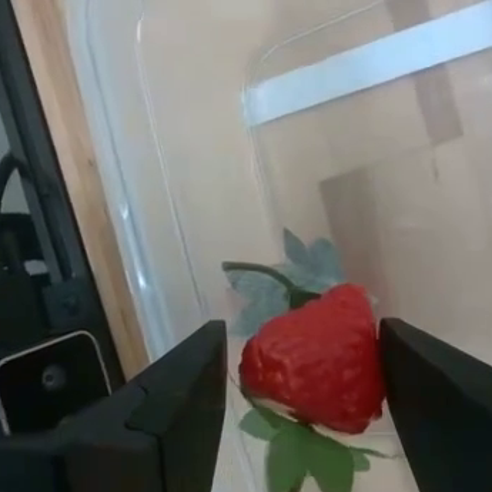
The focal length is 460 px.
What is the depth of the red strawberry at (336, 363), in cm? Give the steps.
Real span ≈ 2.8 cm
Endpoints: (267, 399), (378, 343)
Span in the image = √((378 - 267)² + (399 - 343)²) = 124 px
Depth = focal length × real span / span in the image = 460 × 2.8 / 124 = 10.4 cm
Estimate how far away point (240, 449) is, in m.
0.167
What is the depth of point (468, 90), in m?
0.125
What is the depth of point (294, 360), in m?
0.101
